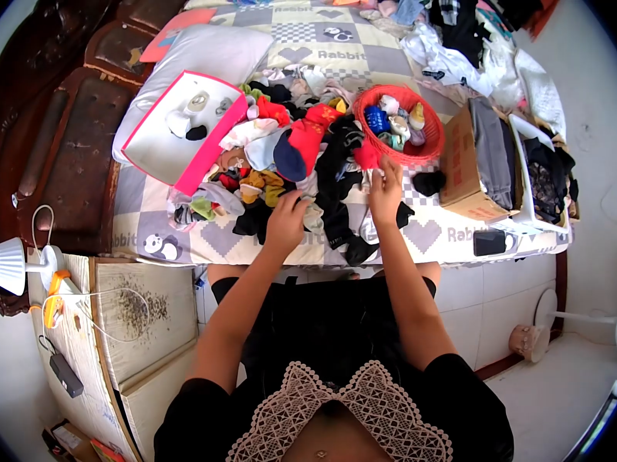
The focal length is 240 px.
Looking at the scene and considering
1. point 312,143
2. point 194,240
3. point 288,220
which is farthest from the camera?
point 194,240

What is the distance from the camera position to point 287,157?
0.529m

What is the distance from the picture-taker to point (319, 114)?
1.942 feet

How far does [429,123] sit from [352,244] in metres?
0.469

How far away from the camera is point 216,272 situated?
0.632 m

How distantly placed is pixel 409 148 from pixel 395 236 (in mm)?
405

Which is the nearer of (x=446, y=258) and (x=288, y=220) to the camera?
(x=288, y=220)

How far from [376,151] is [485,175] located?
300 mm

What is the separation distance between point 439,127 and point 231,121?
608mm

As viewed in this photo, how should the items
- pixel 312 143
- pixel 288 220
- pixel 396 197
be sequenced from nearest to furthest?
pixel 396 197
pixel 288 220
pixel 312 143

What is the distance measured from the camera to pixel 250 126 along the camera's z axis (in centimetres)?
55.7

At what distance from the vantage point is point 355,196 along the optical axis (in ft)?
2.101

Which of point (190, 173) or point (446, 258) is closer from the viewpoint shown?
point (190, 173)

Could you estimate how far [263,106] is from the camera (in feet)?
1.948

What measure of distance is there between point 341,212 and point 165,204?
517mm

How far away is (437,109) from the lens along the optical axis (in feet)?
2.295

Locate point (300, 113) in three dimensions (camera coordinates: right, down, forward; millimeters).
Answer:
(-23, -360, 663)

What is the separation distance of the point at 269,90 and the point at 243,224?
423mm

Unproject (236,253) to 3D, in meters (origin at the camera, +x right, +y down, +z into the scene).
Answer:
(-0.195, 0.062, 0.628)

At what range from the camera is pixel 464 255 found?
0.645 meters

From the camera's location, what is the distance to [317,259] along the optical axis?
633 millimetres

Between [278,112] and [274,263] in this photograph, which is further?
[278,112]

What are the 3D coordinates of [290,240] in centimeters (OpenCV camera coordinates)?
(-3.6, 2.0, 48.0)
